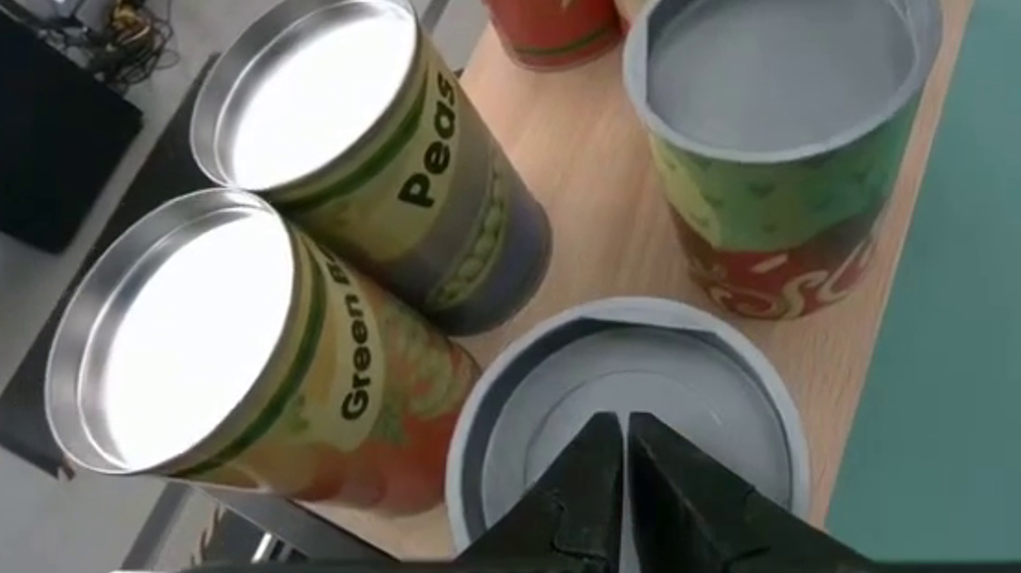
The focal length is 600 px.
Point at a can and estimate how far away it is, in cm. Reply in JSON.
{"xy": [251, 374], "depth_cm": 11.8}
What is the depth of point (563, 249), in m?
0.223
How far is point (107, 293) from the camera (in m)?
0.143
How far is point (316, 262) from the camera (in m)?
0.134
